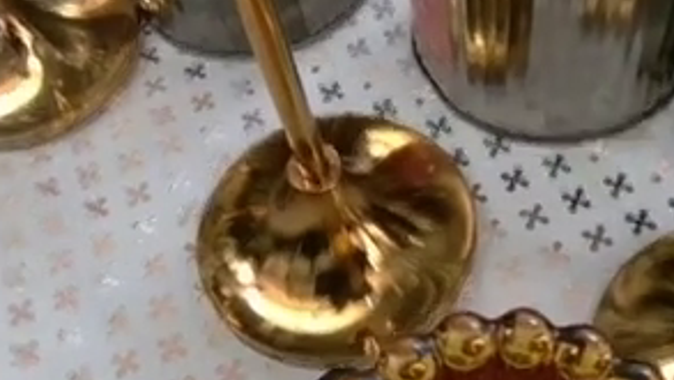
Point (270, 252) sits 6.6 inches from the camera.
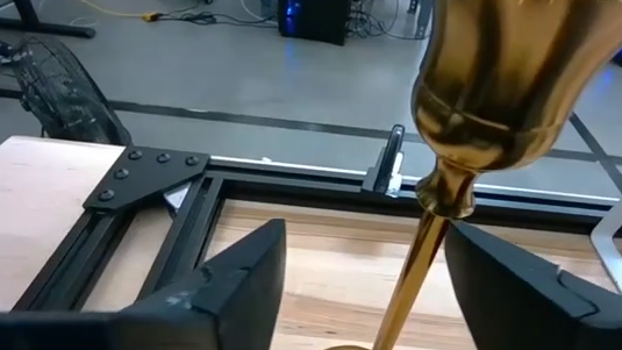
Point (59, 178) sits 11.9 inches from the camera.
